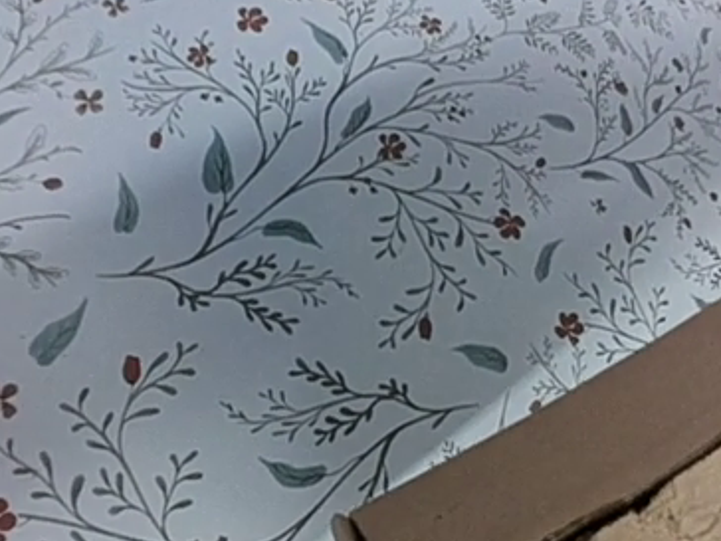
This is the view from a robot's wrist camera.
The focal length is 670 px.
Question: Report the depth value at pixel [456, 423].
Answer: 30.2 cm

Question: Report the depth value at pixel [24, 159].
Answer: 26.1 cm

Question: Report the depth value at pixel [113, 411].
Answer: 24.8 cm

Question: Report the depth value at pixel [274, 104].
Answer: 31.3 cm

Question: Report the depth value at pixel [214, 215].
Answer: 28.7 cm

